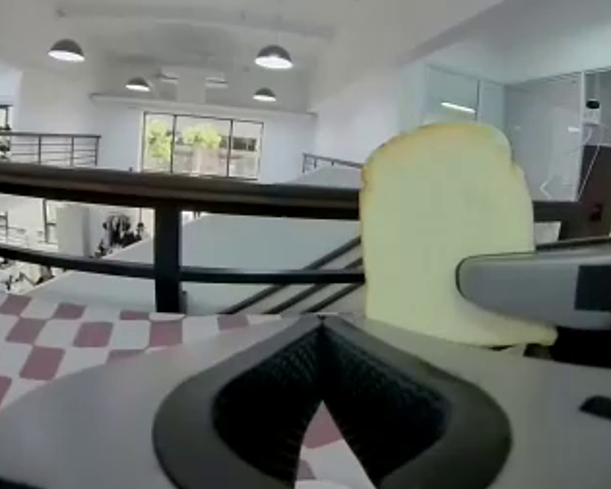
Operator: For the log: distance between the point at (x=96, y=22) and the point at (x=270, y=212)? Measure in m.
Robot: 6.103m
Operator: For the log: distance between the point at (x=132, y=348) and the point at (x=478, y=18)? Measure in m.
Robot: 2.526m
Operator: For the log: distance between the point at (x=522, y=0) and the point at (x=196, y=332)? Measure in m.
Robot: 2.317m
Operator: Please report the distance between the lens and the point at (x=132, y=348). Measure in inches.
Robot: 19.6in
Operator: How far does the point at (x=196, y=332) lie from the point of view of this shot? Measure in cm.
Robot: 57.3cm
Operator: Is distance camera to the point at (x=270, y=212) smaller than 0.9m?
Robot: yep
